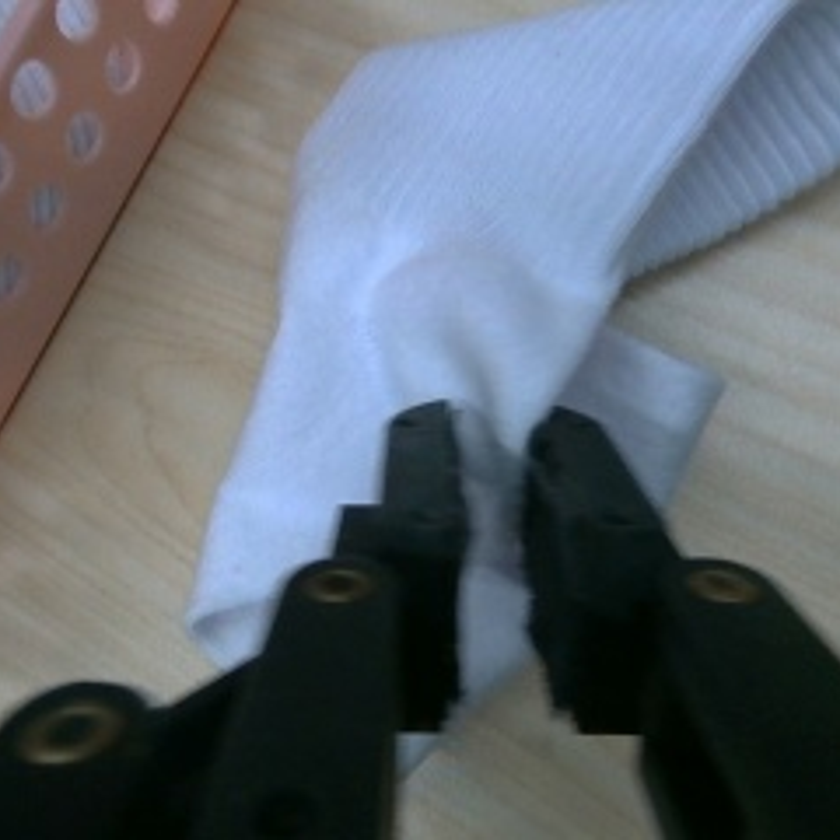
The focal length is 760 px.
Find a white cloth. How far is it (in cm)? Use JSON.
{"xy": [540, 152], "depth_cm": 11.0}
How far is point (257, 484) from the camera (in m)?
0.128
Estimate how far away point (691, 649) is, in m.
0.062
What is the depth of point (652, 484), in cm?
12.7
